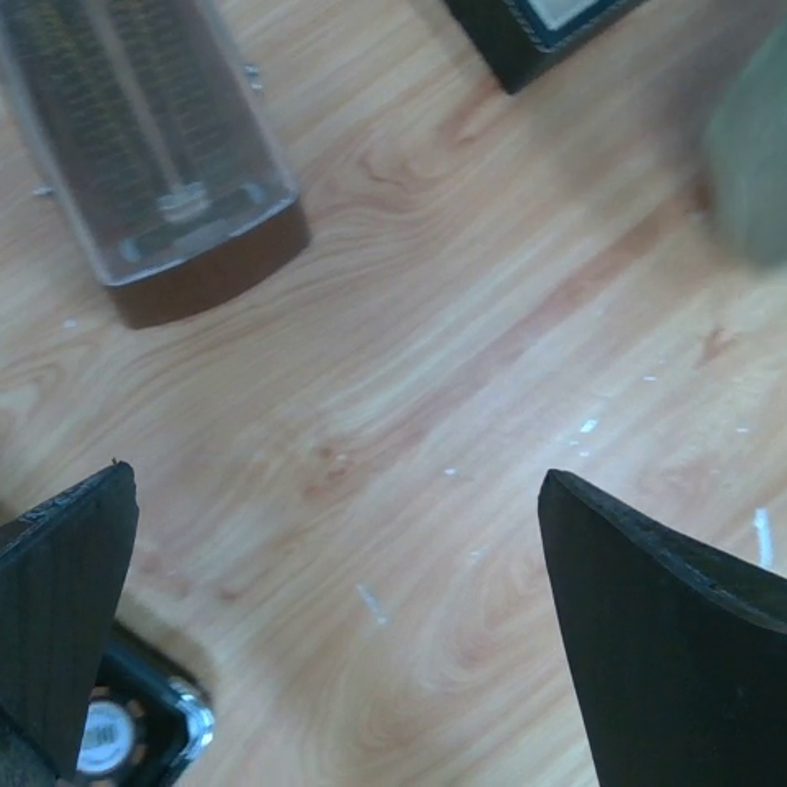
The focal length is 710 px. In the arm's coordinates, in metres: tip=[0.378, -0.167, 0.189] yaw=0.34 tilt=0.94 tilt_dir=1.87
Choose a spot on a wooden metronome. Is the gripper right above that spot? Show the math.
Wooden metronome: at (125, 77)
Spot straight below the gripper: (318, 457)
Gap right in the image: about -0.050 m
Gap up in the image: about 0.094 m
Image right, in the arm's axes = (cos(yaw), sin(yaw)) = (cos(0.34), sin(0.34)) = (0.943, 0.333)
Image up, in the arm's axes = (-sin(yaw), cos(yaw)) = (-0.333, 0.943)
Move = gap right * image right + gap up * image up = -0.050 * (0.943, 0.333) + 0.094 * (-0.333, 0.943) = (-0.078, 0.072) m
New position = tip + move = (0.378, -0.167) + (-0.078, 0.072) = (0.300, -0.095) m
Distance to move = sqrt((-0.078)^2 + 0.072^2) = 0.106 m
Lined up (within 0.02 m)? 0.106 >= 0.02, so no
